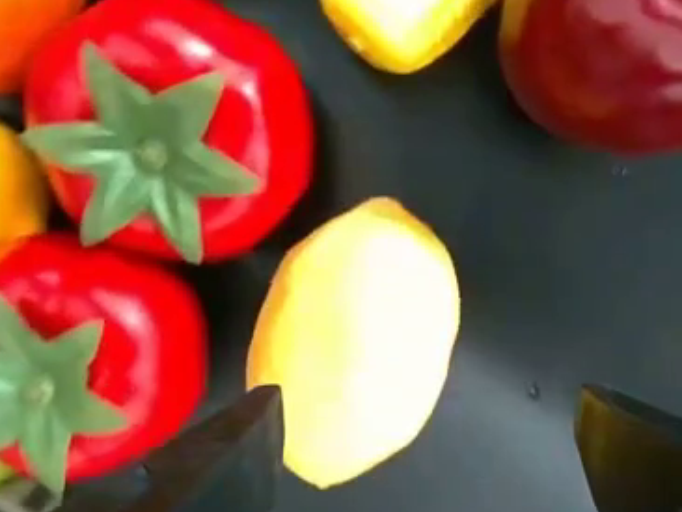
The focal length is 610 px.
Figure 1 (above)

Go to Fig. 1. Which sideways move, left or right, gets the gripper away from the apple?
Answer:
left
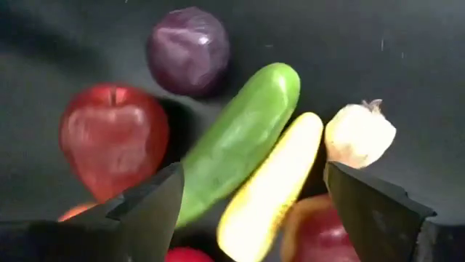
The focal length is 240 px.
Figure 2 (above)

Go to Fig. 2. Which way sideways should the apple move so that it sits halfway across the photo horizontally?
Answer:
right
